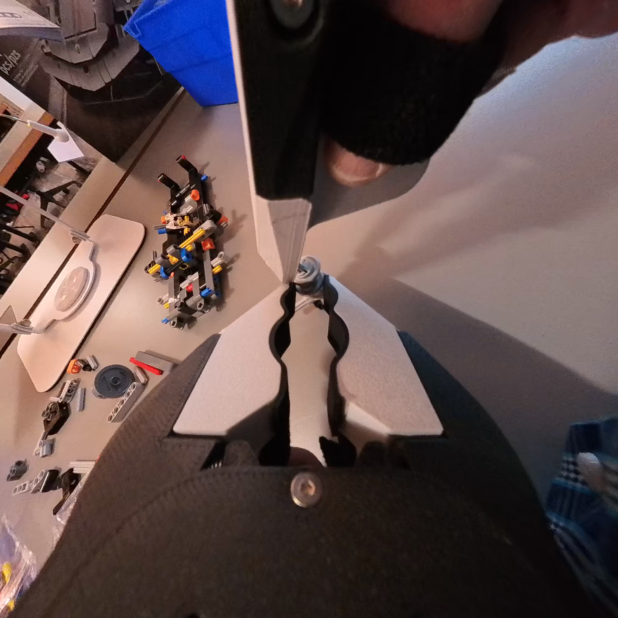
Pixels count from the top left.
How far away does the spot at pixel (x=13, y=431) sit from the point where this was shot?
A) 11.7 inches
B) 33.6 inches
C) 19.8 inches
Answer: A) 11.7 inches
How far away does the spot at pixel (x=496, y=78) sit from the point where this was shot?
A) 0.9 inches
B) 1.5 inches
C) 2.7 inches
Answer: C) 2.7 inches
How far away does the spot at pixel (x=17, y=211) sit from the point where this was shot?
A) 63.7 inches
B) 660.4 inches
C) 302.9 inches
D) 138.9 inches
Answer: D) 138.9 inches
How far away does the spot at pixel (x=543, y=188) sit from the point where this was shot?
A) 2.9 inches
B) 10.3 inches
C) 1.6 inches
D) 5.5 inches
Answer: D) 5.5 inches
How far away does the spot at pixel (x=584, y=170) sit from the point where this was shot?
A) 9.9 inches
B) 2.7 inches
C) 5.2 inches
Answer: C) 5.2 inches
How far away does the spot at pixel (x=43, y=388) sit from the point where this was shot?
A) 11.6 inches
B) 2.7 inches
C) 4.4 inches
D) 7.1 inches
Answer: A) 11.6 inches
